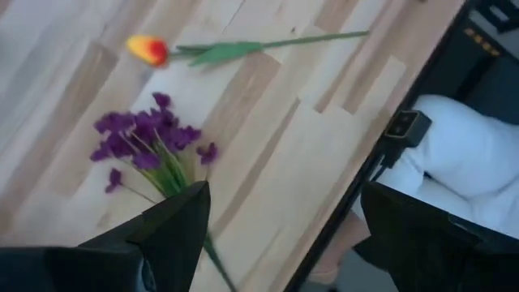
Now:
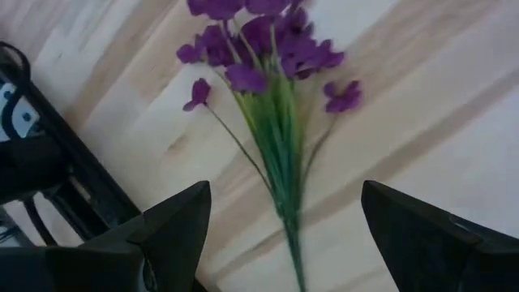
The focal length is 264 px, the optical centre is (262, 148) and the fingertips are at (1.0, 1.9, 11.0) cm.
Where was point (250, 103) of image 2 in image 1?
[154, 174]
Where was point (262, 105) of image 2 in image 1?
[162, 173]
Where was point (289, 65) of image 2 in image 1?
[171, 145]
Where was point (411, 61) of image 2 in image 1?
[237, 124]
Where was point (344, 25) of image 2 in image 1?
[195, 114]
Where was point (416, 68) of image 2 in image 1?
[241, 127]
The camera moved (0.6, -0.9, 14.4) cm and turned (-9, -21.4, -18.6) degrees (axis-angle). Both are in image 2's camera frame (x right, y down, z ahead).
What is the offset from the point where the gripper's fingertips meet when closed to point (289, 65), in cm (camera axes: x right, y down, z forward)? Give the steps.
Same point in image 1: (171, 145)
Lens distortion: small
Without the rotation = (171, 145) rotated by (9, 21.4, 18.6) degrees = (283, 92)
Parallax in y = 92 − 65 = 27 px
Pixels from centre = 92 − 148 = -56 px
Depth = (focal length × move down − pixels from centre × move ahead) ÷ parallax = (264 × (-0.9) − (-56) × 14.4) ÷ 27 = (-237.6 − (-806.4)) ÷ 27 = 568.8 ÷ 27 = 21.1 cm
Right of the camera = (x − centre x) × depth ÷ focal length = (289 − 262) × 21.1 ÷ 264 = 2.2 cm
Down from the camera = (y − centre y) × depth ÷ focal length = (65 − 148) × 21.1 ÷ 264 = -6.6 cm
From the fingertips = (right, down, depth) − fingertips = (2.2, -6.6, 21.1) − (1.0, 1.9, 11.0) = (1.2, -8.5, 10.1) cm
Is that point where the fingertips would close? no
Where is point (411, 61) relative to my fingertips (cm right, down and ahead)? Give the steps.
Same point in image 1: (237, 124)
Lens distortion: small
Without the rotation = (237, 124) rotated by (9, 21.4, 18.6) degrees = (354, 89)
Parallax in x = 354 − 411 = -57 px
Pixels from centre = 354 − 262 = 92 px
Depth = (focal length × move right − pixels from centre × move ahead) ÷ parallax = (264 × 0.6 − 92 × 14.4) ÷ (-57) = (158.4 − 1324.8) ÷ (-57) = -1166.4 ÷ (-57) = 20.5 cm
Right of the camera ≈ 11.8 cm
Down from the camera ≈ -6.8 cm
From the fingertips = (right, down, depth) − fingertips = (11.8, -6.8, 20.5) − (1.0, 1.9, 11.0) = (10.8, -8.7, 9.5) cm
Is that point where the fingertips would close? no
